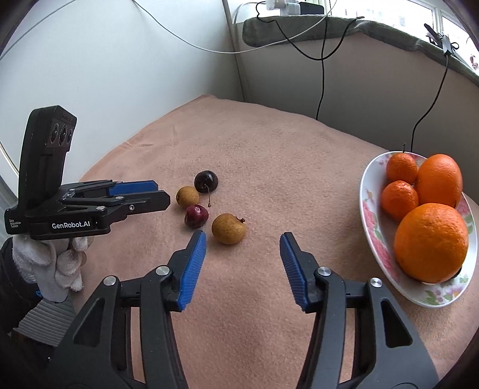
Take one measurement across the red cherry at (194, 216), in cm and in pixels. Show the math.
True size ≈ 2.3 cm
Edge pixels: (185, 215), (208, 219)
Apparent size = √((208 - 185)² + (219 - 215)²) = 23 px
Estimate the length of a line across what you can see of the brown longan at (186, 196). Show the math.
True size ≈ 2.6 cm
Edge pixels: (176, 201), (198, 192)
Apparent size = √((198 - 176)² + (201 - 192)²) = 24 px
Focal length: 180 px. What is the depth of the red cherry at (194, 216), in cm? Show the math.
Distance = focal length × true size / apparent size = 180 × 2.3 / 23 = 18.0 cm
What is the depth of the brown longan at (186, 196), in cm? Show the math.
Distance = focal length × true size / apparent size = 180 × 2.6 / 24 = 19.5 cm
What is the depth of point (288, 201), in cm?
18.6
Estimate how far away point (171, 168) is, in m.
0.26
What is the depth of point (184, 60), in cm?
35.3
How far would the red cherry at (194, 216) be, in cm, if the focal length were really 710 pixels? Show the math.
Distance = focal length × true size / apparent size = 710 × 2.3 / 23 = 71.0 cm
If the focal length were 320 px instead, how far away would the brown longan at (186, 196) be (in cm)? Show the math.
Distance = focal length × true size / apparent size = 320 × 2.6 / 24 = 34.7 cm
